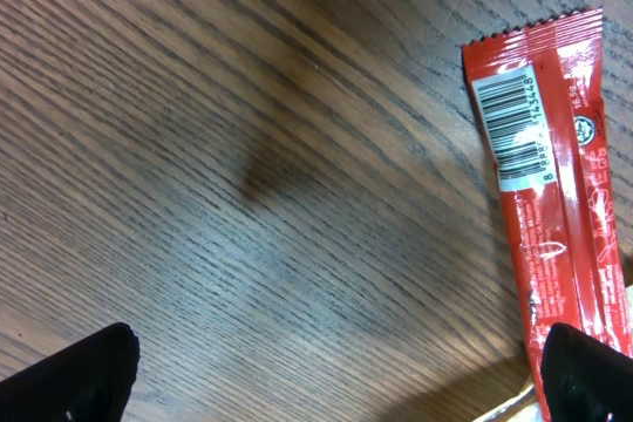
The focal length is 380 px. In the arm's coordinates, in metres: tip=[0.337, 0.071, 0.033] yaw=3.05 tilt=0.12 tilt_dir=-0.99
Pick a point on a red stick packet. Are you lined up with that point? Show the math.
Red stick packet: pixel (535, 65)
Spot straight below the gripper: (341, 266)
Offset right in the picture ≈ 0.052 m
Offset up in the picture ≈ 0.066 m
Picture right, in the arm's axes = (cos(yaw), sin(yaw)) = (cos(3.05), sin(3.05)) = (-0.996, 0.091)
Picture up, in the arm's axes = (-sin(yaw), cos(yaw)) = (-0.091, -0.996)
Move = offset right * picture right + offset up * picture up = 0.052 * (-0.996, 0.091) + 0.066 * (-0.091, -0.996) = (-0.058, -0.061) m
Target = tip + move = (0.337, 0.071) + (-0.058, -0.061) = (0.279, 0.010) m
Length of the move = sqrt((-0.058)^2 + (-0.061)^2) = 0.084 m
Lined up (within 0.02 m)? 0.084 >= 0.02, so no
